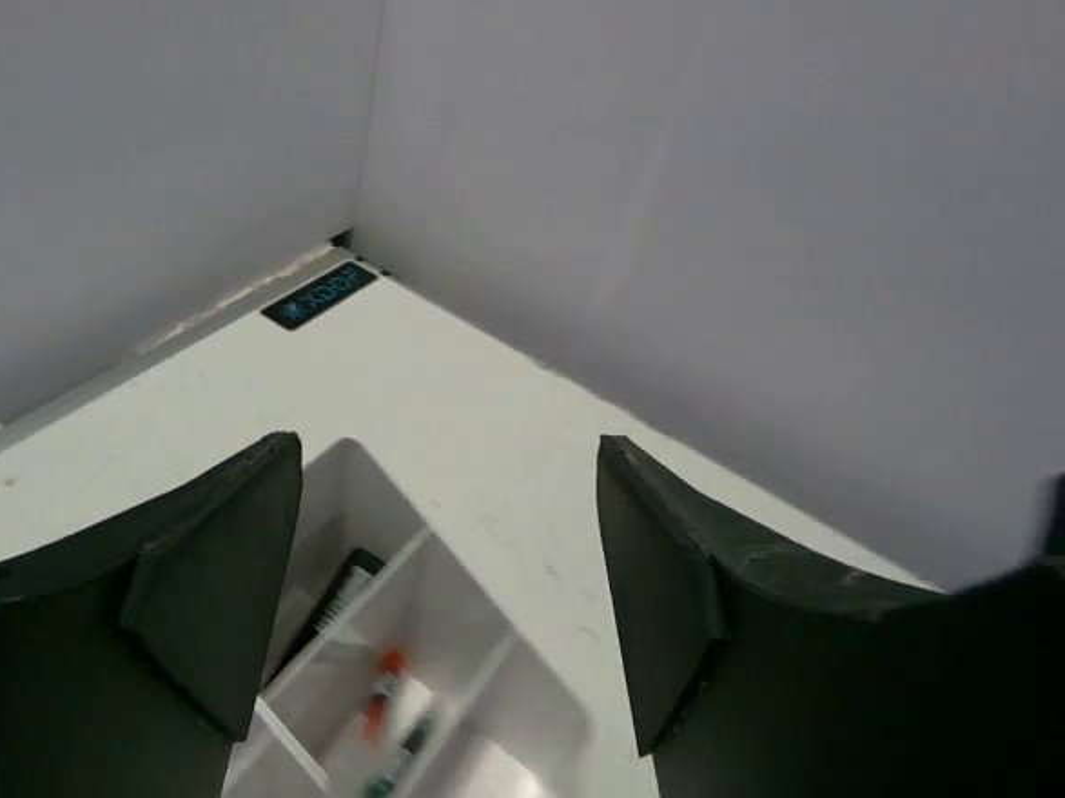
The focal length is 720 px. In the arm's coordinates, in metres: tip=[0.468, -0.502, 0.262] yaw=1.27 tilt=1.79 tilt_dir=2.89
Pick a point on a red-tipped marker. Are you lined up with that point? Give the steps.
Red-tipped marker: at (380, 691)
Where the gripper would land if lowered straight down: below the picture
Offset right in the picture ≈ 0.012 m
Offset up in the picture ≈ 0.067 m
Picture right, in the arm's axes = (cos(yaw), sin(yaw)) = (cos(1.27), sin(1.27)) = (0.296, 0.955)
Picture up, in the arm's axes = (-sin(yaw), cos(yaw)) = (-0.955, 0.296)
Move = offset right · picture right + offset up · picture up = 0.012 · (0.296, 0.955) + 0.067 · (-0.955, 0.296) = (-0.060, 0.031) m
Target = tip + move = (0.468, -0.502) + (-0.060, 0.031) = (0.408, -0.471) m
Length of the move = √((-0.060)² + 0.031²) = 0.068 m
Lined up (within 0.02 m)? 0.068 ≥ 0.02, so no
